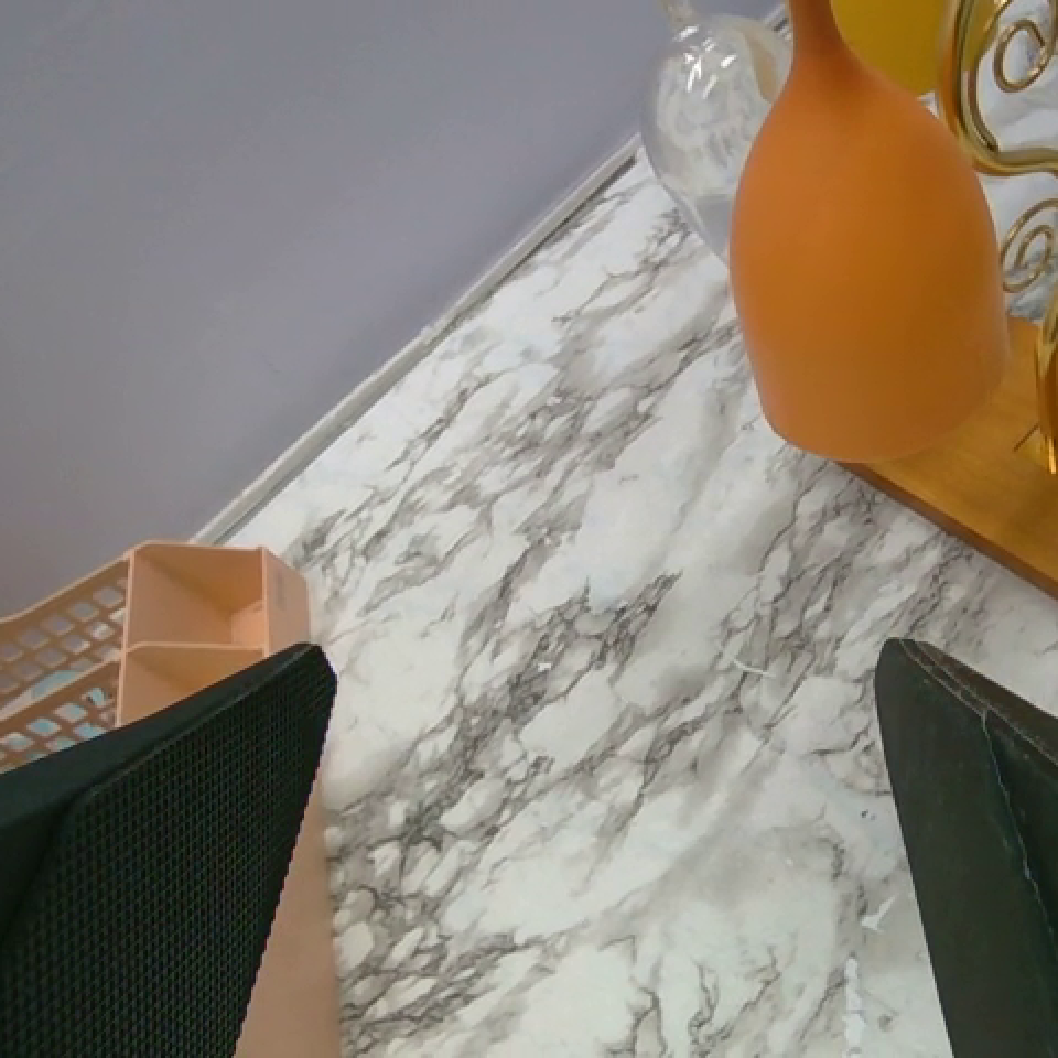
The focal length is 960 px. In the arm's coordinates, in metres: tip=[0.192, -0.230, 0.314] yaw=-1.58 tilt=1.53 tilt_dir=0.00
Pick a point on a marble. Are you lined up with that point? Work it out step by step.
Marble: at (616, 585)
Spot straight below the gripper: (911, 1026)
Offset right in the image ≈ -0.124 m
Offset up in the image ≈ 0.239 m
Image right, in the arm's axes = (cos(yaw), sin(yaw)) = (cos(-1.58), sin(-1.58)) = (-0.009, -1.000)
Image up, in the arm's axes = (-sin(yaw), cos(yaw)) = (1.000, -0.009)
Move = offset right * image right + offset up * image up = -0.124 * (-0.009, -1.000) + 0.239 * (1.000, -0.009) = (0.240, 0.122) m
Goal = tip + move = (0.192, -0.230) + (0.240, 0.122) = (0.432, -0.108) m
Distance to move = sqrt(0.240^2 + 0.122^2) = 0.269 m
Lined up (within 0.02 m)? 0.269 >= 0.02, so no
